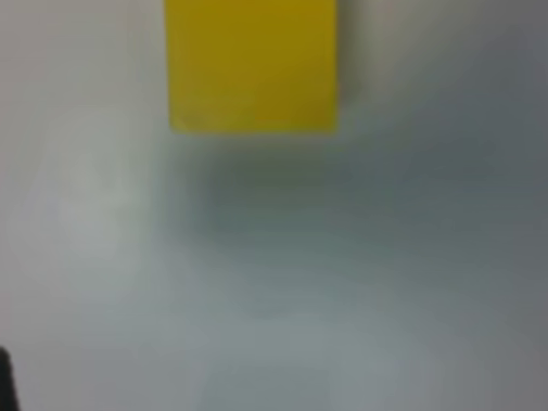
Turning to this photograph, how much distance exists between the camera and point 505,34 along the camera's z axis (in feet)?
0.532

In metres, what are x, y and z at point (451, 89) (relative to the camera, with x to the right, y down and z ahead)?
(0.044, -0.029, 0.165)

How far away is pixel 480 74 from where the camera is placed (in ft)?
0.537

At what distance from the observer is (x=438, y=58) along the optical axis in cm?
16.3

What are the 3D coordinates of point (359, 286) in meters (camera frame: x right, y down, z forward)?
(0.023, 0.022, 0.174)

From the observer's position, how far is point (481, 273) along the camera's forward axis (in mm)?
172

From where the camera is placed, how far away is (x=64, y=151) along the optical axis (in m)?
0.170

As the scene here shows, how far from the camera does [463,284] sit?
173mm

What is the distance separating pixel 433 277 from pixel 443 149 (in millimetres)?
33

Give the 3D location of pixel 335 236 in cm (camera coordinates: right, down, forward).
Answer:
(1.6, 0.8, 17.2)

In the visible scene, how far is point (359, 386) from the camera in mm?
179

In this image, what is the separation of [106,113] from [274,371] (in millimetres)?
82

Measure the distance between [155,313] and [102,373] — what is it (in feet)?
0.076

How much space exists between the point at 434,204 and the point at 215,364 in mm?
73

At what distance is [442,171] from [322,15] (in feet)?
0.163

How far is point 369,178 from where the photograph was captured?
0.169 meters

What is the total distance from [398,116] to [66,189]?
88 millimetres

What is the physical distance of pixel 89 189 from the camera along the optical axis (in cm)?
17.2
